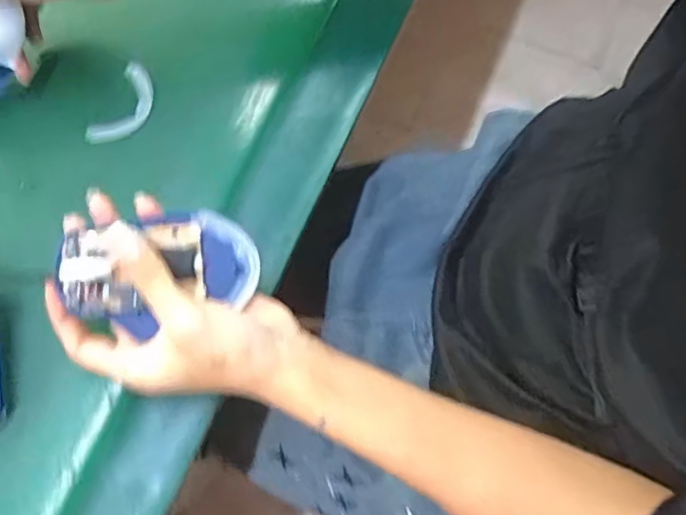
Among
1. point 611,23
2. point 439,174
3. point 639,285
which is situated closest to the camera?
point 639,285

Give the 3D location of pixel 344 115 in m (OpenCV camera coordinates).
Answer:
(-0.003, -0.100, 0.440)

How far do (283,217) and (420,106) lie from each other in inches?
41.74

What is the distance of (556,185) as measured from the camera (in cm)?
45.8

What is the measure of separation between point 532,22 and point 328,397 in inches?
49.02

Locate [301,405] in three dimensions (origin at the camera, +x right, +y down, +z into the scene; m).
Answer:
(-0.025, 0.079, 0.328)

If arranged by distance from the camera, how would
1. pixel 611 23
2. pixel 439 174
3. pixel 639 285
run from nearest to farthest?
pixel 639 285, pixel 439 174, pixel 611 23

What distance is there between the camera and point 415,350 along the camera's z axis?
49.7 centimetres

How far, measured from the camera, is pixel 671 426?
352mm

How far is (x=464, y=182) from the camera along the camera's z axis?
20.12 inches

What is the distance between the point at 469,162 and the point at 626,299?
7.10 inches

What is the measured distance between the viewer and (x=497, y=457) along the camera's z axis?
35.5cm

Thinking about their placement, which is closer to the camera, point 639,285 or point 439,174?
point 639,285

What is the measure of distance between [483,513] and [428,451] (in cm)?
4.1

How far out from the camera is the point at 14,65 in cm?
37.6

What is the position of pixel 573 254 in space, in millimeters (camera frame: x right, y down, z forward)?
(139, -2, 420)

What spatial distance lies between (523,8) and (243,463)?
117.9 centimetres

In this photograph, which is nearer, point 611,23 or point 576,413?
point 576,413

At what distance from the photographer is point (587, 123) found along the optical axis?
1.565ft

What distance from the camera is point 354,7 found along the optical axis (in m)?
0.46

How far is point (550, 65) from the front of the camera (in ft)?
4.61

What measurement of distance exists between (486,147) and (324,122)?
0.471 ft
